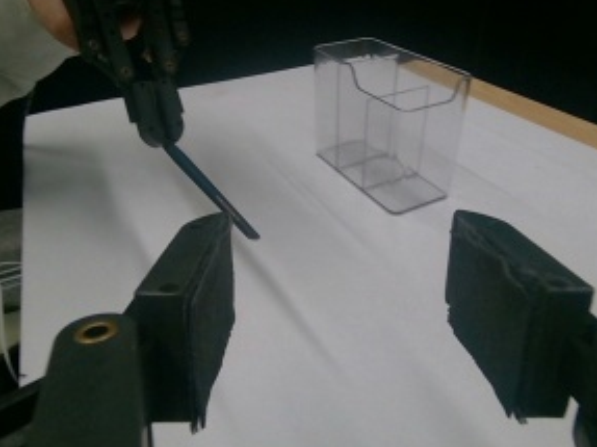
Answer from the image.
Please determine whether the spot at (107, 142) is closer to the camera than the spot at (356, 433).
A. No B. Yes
A
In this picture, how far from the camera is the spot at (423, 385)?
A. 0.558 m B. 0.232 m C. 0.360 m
B
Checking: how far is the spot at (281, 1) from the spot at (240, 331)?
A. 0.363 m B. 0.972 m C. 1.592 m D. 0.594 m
B
